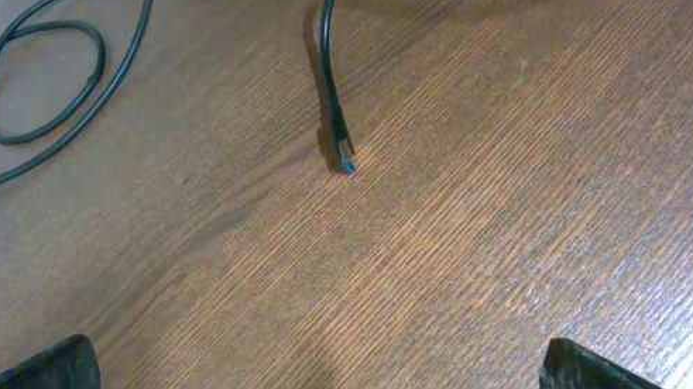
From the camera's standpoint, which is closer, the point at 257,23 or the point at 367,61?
the point at 367,61

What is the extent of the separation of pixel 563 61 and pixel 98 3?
36.6 cm

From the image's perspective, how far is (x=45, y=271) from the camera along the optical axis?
0.25 meters

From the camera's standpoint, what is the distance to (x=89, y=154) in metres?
0.29

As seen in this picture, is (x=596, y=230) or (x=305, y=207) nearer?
(x=596, y=230)

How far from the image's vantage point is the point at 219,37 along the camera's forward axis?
32.0 centimetres

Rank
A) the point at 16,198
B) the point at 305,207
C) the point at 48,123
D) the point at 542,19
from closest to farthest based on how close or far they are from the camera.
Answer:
1. the point at 305,207
2. the point at 542,19
3. the point at 16,198
4. the point at 48,123

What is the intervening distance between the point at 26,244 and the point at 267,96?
172 millimetres

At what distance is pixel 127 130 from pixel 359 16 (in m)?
0.17

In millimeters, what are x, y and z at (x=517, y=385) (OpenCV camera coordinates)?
(66, 74, 180)

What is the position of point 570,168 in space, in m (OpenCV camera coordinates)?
(0.104, -0.012, 0.218)

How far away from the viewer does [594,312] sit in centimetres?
18.7

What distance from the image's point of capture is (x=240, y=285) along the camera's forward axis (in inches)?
8.79

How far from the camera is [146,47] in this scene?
1.092 ft

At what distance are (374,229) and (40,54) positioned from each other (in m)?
0.33

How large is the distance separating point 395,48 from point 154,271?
0.619 ft

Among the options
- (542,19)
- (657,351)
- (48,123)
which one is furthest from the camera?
(48,123)

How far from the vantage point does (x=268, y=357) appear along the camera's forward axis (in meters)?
0.20

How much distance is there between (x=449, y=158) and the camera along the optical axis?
234mm

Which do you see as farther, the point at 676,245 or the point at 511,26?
the point at 511,26

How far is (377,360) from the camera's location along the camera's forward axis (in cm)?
19.4

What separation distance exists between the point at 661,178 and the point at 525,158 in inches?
2.20

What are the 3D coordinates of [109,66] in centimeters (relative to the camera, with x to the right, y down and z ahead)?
(-17.8, -9.6, 33.2)
